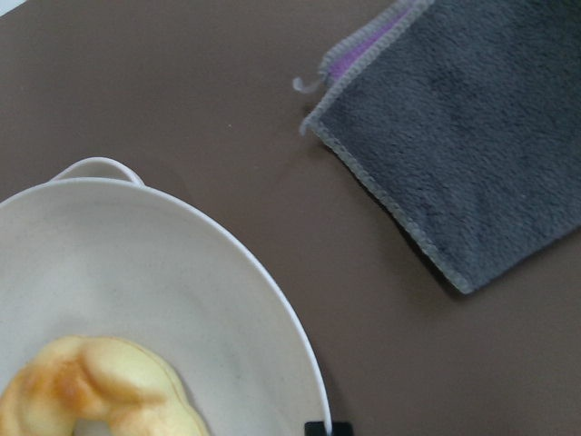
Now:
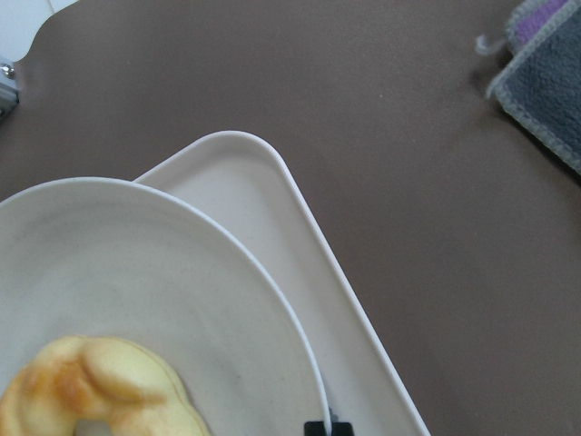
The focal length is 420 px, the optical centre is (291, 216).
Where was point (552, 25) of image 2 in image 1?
[356, 69]
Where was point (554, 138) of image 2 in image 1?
[361, 170]
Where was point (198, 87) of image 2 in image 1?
[79, 114]
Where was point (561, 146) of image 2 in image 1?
[367, 178]
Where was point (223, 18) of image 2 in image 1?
[100, 50]
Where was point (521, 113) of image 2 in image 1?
[338, 147]
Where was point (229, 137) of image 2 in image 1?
[101, 163]
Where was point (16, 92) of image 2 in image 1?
out of view
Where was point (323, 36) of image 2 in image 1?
[182, 69]
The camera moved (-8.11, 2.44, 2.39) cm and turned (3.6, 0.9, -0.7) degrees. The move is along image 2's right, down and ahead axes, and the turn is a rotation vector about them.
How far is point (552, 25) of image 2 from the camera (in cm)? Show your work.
In image 1: (356, 69)
Lens distortion: small
With the camera's turn undone = (356, 69) rotated by (-3.6, -0.9, 0.7) degrees = (350, 99)
Shift in x = 350 − 552 = -202 px
Pixels from centre = 350 − 291 = 59 px
Depth = (focal length × move right − pixels from centre × move ahead) / shift = (420 × (-8.11) − 59 × 2.39) / (-202) = (-3406.2 − 141.01) / (-202) = -3547.21 / (-202) = 17.6 cm
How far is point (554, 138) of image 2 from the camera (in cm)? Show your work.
In image 1: (361, 170)
Lens distortion: small
With the camera's turn undone = (361, 170) rotated by (-3.6, -0.9, 0.7) degrees = (354, 197)
Shift in x = 354 − 554 = -200 px
Pixels from centre = 354 − 291 = 63 px
Depth = (focal length × move right − pixels from centre × move ahead) / shift = (420 × (-8.11) − 63 × 2.39) / (-200) = (-3406.2 − 150.57) / (-200) = -3556.77 / (-200) = 17.8 cm
